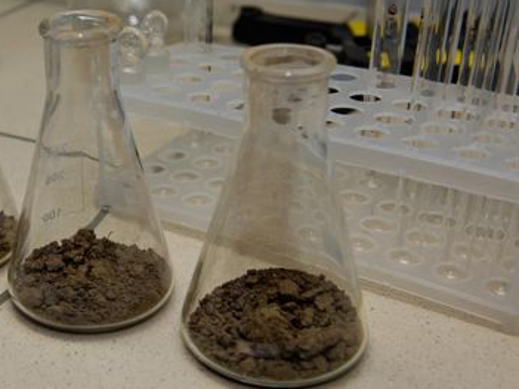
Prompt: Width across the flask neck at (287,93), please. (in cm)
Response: 3.6 cm

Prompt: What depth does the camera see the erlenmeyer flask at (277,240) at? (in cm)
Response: 63.3 cm or so.

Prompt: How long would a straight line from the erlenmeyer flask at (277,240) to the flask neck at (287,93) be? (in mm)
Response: ~87 mm

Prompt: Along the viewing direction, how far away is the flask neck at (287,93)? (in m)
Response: Looks like 0.577 m.

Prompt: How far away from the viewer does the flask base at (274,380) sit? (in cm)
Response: Depth: 58.5 cm.

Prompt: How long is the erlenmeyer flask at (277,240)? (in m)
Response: My estimate is 0.157 m.

